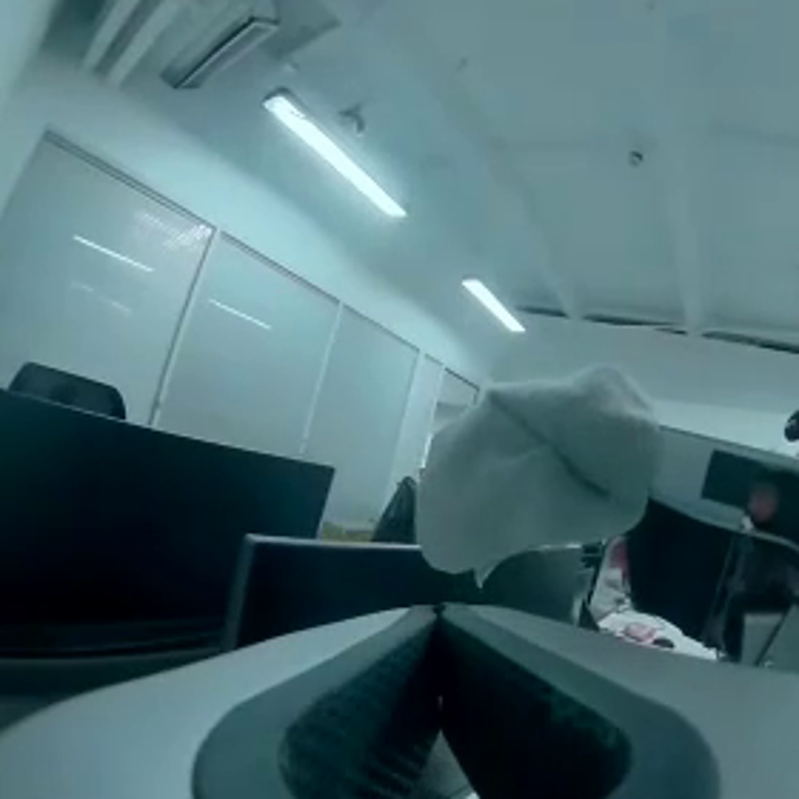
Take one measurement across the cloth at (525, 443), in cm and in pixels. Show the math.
Real size ≈ 7.6 cm
Edges: (507, 386), (558, 544)
Apparent size = √((558 - 507)² + (544 - 386)²) = 166 px
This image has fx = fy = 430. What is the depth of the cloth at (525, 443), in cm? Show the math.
Distance from the camera = focal length · real size / apparent size = 430 · 7.6 / 166 = 19.7 cm
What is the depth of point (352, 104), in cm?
279.1
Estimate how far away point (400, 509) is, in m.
1.805
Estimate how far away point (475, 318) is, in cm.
527.0
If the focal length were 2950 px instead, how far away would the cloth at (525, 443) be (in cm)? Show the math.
Distance from the camera = focal length · real size / apparent size = 2950 · 7.6 / 166 = 135.1 cm
